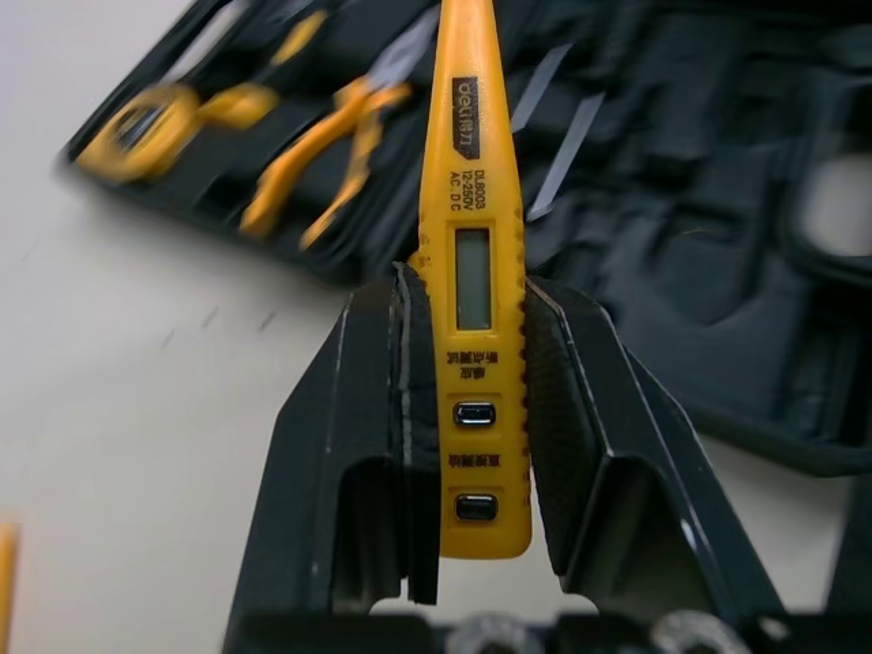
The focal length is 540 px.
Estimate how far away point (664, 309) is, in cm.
21.8
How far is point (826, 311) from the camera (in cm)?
20.5
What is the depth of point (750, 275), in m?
0.219
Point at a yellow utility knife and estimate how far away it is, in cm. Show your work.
Pixel: (468, 262)
Endpoints: (424, 281), (523, 276)
Size in pixels = sqrt((523 - 424)**2 + (281 - 276)**2) = 99 px
Actual size ~ 1.6 cm
Depth = focal length * actual size / size in pixels = 540 * 1.6 / 99 = 8.7 cm
